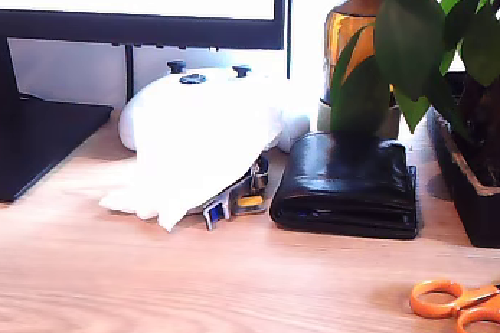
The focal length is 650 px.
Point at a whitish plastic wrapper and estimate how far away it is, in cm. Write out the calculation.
Location: (202, 141)
Opposite edges: (105, 207), (248, 100)
Size in pixels = √((248 - 105)² + (207 - 100)²) = 179 px
Real size ≈ 12.6 cm
Depth = focal length × real size / size in pixels = 650 × 12.6 / 179 = 45.8 cm
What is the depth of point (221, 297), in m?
0.369
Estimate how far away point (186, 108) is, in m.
0.470
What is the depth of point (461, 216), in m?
0.432
